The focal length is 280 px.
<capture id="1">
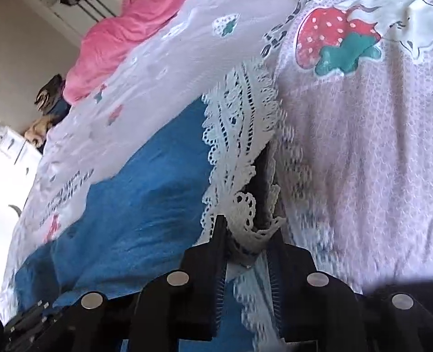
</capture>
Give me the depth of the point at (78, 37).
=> Around 303.1 cm.
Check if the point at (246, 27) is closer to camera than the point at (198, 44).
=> Yep
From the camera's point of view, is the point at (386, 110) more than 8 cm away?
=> Yep
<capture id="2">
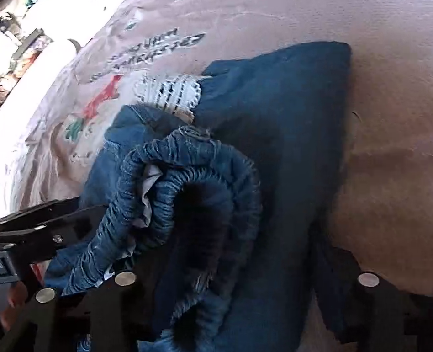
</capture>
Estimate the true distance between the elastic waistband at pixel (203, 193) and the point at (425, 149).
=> Roughly 10.0 cm.
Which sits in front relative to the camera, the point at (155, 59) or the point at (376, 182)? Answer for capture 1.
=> Closer: the point at (376, 182)
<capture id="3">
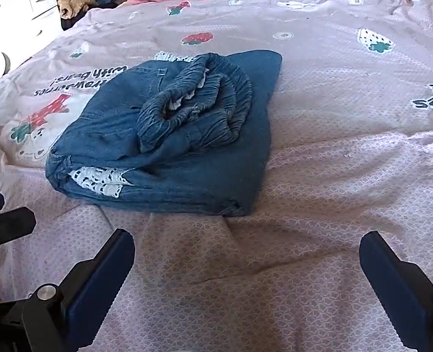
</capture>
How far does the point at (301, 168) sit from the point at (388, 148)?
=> Around 7.7 cm, point to point.
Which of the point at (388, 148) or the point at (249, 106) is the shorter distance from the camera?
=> The point at (388, 148), by the look of it.
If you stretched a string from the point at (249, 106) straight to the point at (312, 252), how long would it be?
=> Around 13.9 cm.
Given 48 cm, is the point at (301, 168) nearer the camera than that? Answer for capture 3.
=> Yep
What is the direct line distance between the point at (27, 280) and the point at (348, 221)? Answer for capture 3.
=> approx 24.9 cm
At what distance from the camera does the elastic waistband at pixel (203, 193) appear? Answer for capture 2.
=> I'd estimate 10.8 cm.
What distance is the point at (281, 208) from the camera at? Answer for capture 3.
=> 17.8 cm, roughly.
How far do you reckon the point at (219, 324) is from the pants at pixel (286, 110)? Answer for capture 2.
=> ~9.8 cm
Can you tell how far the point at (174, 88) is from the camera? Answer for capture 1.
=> 41.4 cm from the camera.
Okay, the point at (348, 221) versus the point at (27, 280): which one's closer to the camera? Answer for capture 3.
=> Pretty sure it's the point at (348, 221).
